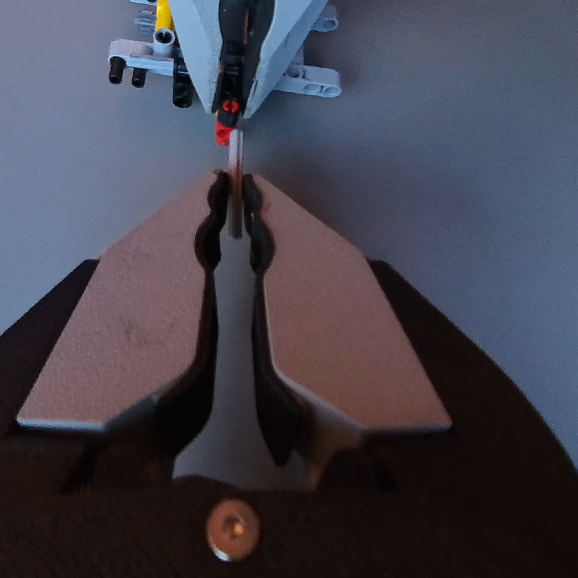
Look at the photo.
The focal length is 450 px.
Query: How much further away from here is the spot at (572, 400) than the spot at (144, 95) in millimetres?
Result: 34
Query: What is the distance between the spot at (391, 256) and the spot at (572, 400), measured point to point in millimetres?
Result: 88
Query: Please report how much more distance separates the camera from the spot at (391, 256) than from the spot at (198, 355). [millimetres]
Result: 107
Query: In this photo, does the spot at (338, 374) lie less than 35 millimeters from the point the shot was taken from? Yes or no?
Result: No
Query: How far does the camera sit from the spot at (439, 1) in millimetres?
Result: 205
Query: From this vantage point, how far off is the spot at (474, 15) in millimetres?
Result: 209
